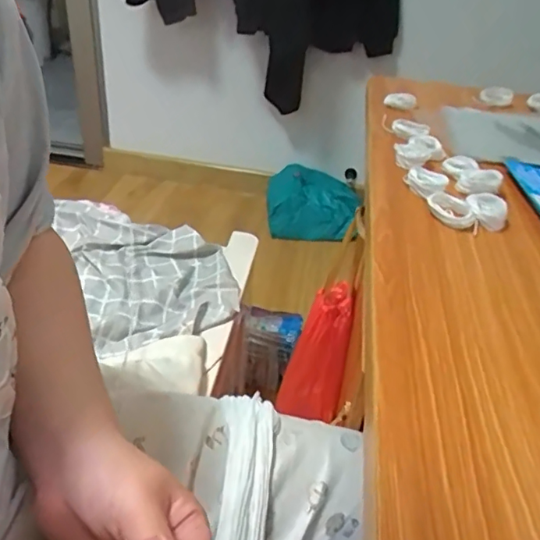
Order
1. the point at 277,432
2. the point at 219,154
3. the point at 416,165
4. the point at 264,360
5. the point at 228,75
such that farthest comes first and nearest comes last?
the point at 219,154, the point at 228,75, the point at 264,360, the point at 277,432, the point at 416,165

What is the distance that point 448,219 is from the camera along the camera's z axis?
371 mm

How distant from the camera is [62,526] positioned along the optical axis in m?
0.298

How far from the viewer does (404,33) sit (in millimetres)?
1634

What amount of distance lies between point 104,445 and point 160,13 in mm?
1596

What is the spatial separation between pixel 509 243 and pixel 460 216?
38mm

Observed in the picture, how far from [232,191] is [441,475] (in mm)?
1840

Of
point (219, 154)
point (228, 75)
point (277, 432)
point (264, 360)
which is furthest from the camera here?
point (219, 154)

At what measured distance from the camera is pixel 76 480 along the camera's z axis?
294 mm

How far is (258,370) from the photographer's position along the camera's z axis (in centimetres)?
118.3

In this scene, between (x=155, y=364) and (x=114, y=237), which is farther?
(x=114, y=237)

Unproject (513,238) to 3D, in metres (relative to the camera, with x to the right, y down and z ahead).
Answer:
(0.166, -0.022, 0.371)

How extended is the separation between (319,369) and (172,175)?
1.500m

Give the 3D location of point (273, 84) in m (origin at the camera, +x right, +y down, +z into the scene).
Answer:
(0.011, -0.592, 1.732)

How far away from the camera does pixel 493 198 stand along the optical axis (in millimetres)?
382

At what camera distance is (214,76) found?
1797 millimetres

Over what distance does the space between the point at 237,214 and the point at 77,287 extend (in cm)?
159.0

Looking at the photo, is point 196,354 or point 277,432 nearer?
point 277,432

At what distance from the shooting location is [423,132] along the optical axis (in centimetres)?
48.1

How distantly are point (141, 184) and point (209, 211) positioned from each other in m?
0.277

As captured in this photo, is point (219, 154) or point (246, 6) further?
point (219, 154)

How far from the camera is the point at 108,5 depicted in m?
1.889

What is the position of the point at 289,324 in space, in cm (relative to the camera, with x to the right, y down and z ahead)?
(4.7, 12.7, 127.2)
